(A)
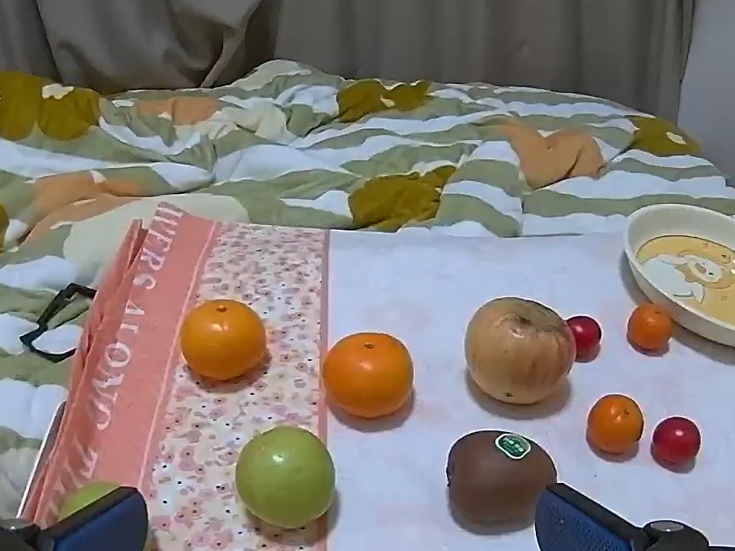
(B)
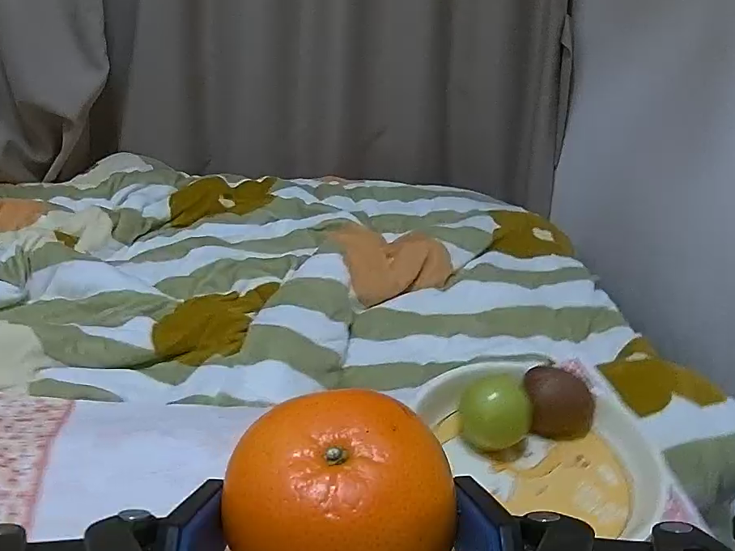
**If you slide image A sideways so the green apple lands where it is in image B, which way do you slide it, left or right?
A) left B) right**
B) right

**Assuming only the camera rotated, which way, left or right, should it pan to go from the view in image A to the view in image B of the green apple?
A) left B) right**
A) left

